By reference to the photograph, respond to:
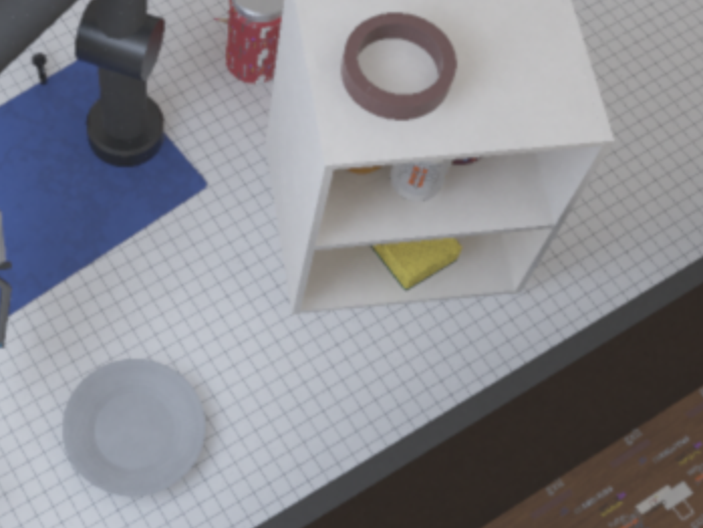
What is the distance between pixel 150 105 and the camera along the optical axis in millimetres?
1414

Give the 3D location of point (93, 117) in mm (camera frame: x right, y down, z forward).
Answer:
(-296, -168, 1397)

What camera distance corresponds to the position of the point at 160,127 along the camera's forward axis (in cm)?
140.4

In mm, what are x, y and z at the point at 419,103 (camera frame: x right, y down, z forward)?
(59, -139, 1082)

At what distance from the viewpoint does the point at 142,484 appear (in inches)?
49.06

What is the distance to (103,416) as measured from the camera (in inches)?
50.45

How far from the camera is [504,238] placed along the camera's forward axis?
1421 mm

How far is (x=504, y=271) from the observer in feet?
4.635

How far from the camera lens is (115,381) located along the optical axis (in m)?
1.292

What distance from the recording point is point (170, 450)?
1.275 metres

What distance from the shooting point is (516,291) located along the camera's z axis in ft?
4.609
